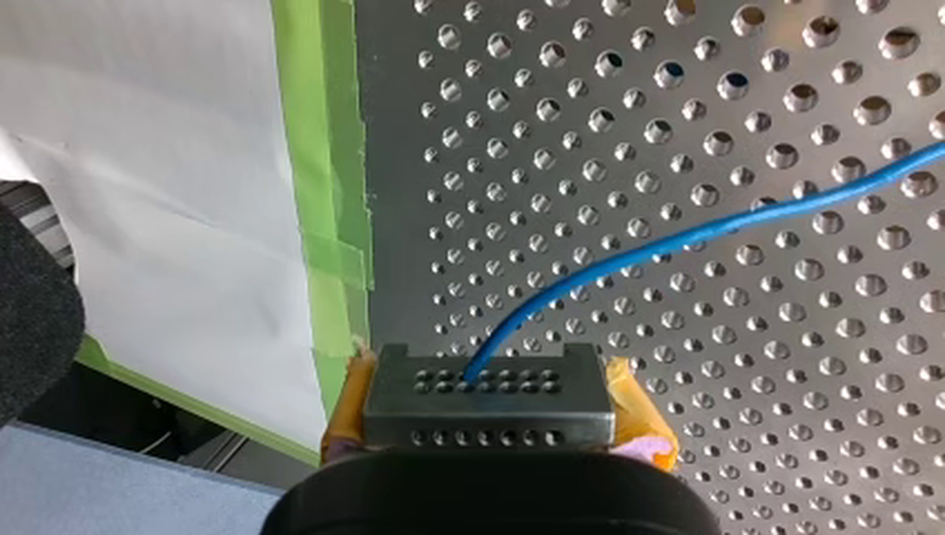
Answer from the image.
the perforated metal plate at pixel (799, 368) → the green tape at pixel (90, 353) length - 22.1 in
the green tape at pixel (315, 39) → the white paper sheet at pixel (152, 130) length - 5.9 in
